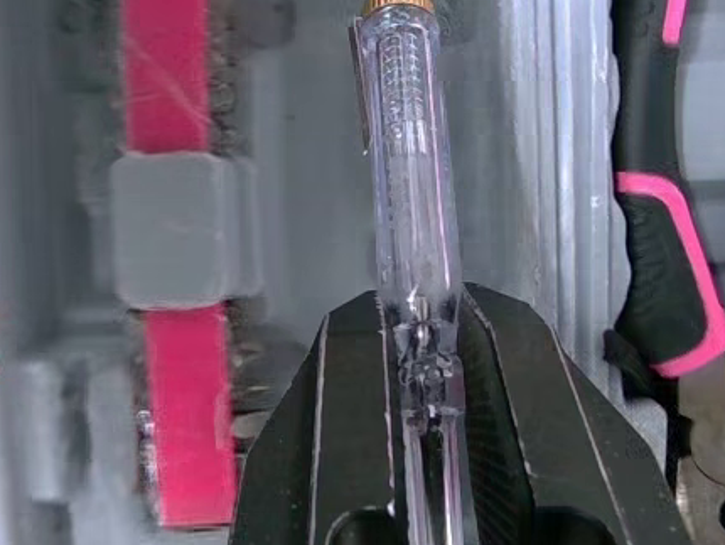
Query: What's the camera depth reading for the spot at (10, 5)? (in cm) Roughly is fine.
Result: 13
Query: which is deeper the spot at (646, 269) or the spot at (599, 397)
Result: spot at (646, 269)
Query: Distance of the spot at (304, 91) from the lens? (in cm) Roughly is fine.
Result: 14
Query: Distance from the spot at (646, 269) to the spot at (225, 377)? (in cm) Roughly is fine.
Result: 9
Query: Say the depth of the spot at (248, 385). (in cm) Roughly is fine.
Result: 14
Query: what is distance between the spot at (304, 91) and the spot at (567, 139)
(in cm) Roughly is fine.
Result: 6
Query: What's the distance to the spot at (567, 139) from the camera position? (in cm) Roughly is fine.
Result: 13
Query: What's the depth to the spot at (225, 377)? (in cm) Roughly is fine.
Result: 14
